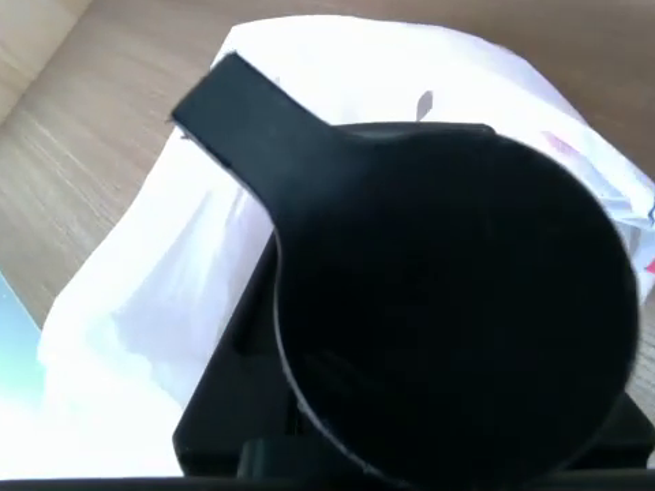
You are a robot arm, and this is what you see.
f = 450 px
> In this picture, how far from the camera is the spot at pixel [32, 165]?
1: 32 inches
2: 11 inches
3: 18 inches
3: 18 inches
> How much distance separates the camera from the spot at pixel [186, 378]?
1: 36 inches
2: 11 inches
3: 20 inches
2: 11 inches
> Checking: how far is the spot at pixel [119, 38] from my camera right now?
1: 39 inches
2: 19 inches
2: 19 inches
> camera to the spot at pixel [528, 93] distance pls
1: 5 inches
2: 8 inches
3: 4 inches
2: 8 inches
